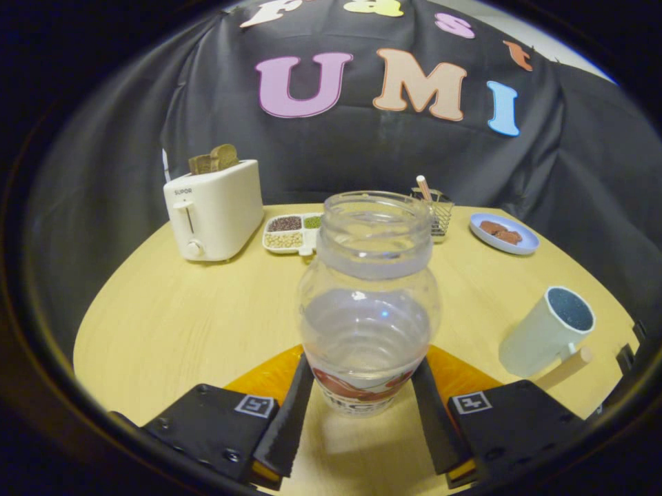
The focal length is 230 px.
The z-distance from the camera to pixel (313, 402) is 16.6 cm.
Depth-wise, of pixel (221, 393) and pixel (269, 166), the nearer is pixel (221, 393).
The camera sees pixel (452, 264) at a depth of 37.8 cm.
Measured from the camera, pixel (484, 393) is 5.7 cm away.
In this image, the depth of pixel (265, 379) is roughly 9.4 cm.
